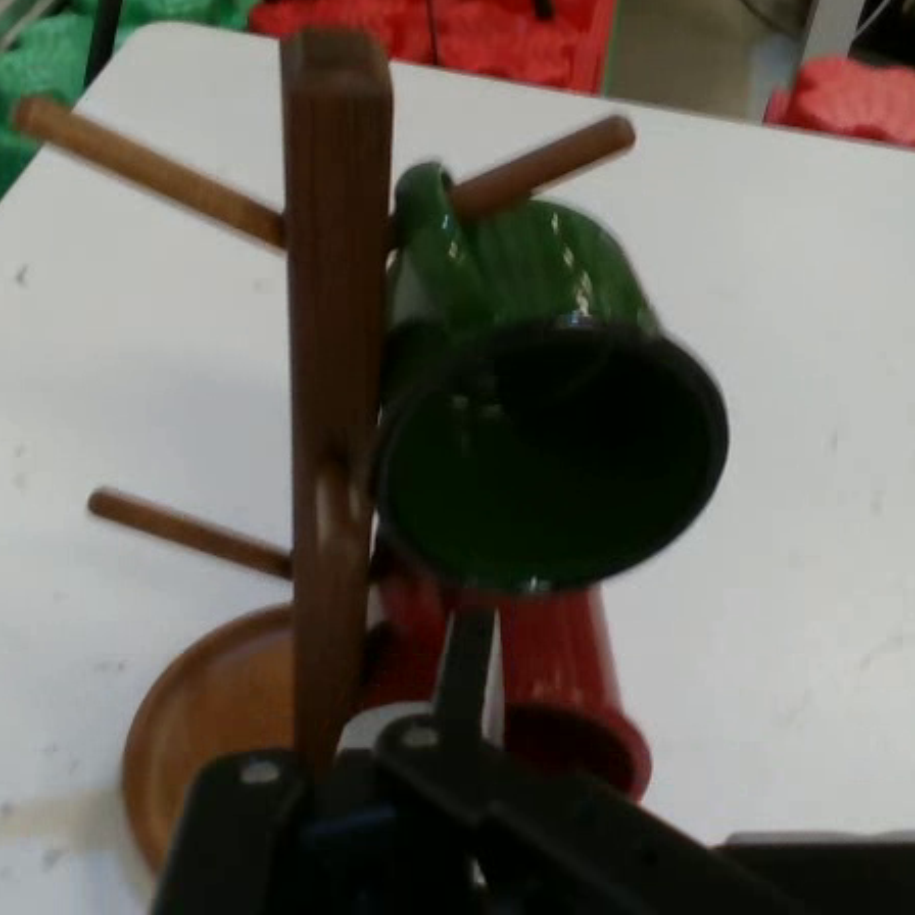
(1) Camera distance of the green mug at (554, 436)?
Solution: About 14.6 in.
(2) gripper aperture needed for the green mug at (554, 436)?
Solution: About 3.2 in.
